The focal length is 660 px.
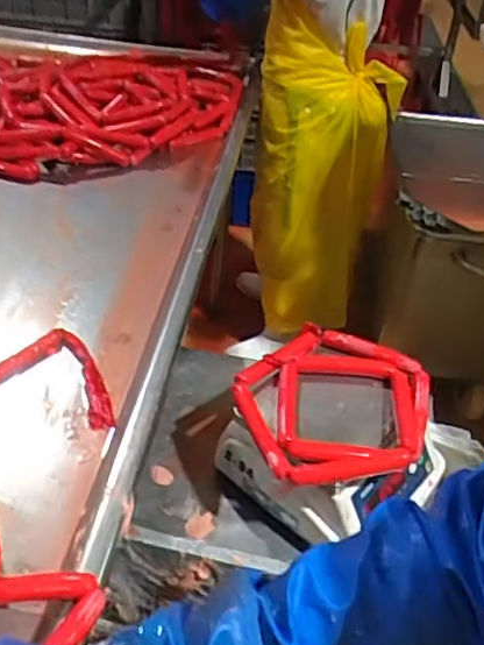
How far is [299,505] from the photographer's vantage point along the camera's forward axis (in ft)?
2.850

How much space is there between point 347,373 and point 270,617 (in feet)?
1.827

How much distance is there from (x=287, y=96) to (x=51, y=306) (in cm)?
92.1

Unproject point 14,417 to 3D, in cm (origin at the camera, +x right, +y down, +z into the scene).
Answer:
(-28.5, 11.8, 83.1)

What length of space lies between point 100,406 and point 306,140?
43.40 inches

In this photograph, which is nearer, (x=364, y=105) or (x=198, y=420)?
(x=198, y=420)

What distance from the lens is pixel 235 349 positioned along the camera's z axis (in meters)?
2.134

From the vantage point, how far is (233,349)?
213.5cm

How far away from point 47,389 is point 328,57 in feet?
3.543

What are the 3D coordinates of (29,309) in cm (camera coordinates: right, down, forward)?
(-32.0, -2.0, 99.0)

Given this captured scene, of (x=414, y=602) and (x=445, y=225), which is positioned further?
(x=445, y=225)

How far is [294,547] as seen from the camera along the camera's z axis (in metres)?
0.896

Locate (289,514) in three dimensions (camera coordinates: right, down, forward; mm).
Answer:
(61, 250, 889)

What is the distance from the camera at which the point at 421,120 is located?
1.936 meters

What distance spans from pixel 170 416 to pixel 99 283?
0.788 feet

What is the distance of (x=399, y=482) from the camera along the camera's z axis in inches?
35.01

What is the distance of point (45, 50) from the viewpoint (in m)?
1.950

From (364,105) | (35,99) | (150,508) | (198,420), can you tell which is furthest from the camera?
(364,105)

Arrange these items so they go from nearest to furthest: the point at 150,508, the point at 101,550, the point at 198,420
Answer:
the point at 101,550 < the point at 150,508 < the point at 198,420

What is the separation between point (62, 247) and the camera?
1130mm

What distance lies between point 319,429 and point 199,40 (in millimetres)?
1548

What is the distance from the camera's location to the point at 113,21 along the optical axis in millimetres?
2148
